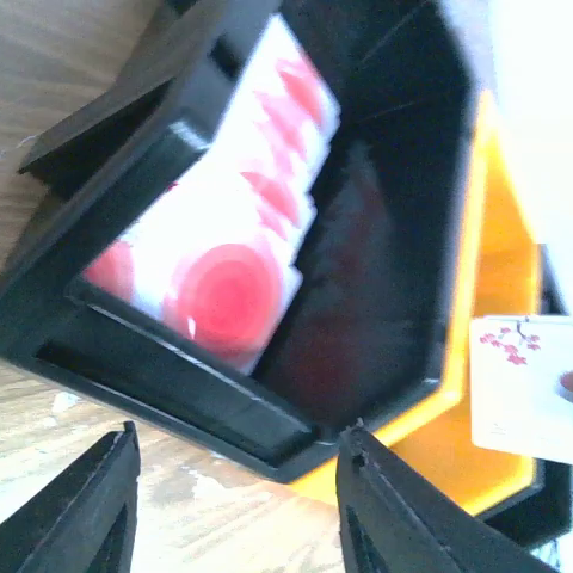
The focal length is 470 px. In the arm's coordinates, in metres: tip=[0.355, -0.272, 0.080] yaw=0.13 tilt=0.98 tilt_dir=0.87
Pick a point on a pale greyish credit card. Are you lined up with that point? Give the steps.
Pale greyish credit card: pixel (525, 414)
Spot straight below the gripper: (73, 430)
Gap right in the image: about 0.139 m
Gap up in the image: about -0.002 m
Image right, in the arm's axes = (cos(yaw), sin(yaw)) = (cos(0.13), sin(0.13)) = (0.992, 0.130)
Image up, in the arm's axes = (-sin(yaw), cos(yaw)) = (-0.130, 0.992)
Move = gap right * image right + gap up * image up = 0.139 * (0.992, 0.130) + (-0.002) * (-0.130, 0.992) = (0.138, 0.016) m
Goal = tip + move = (0.355, -0.272) + (0.138, 0.016) = (0.493, -0.256) m
Length of the move = sqrt(0.138^2 + 0.016^2) = 0.139 m
Lined up (within 0.02 m)? 0.139 >= 0.02, so no
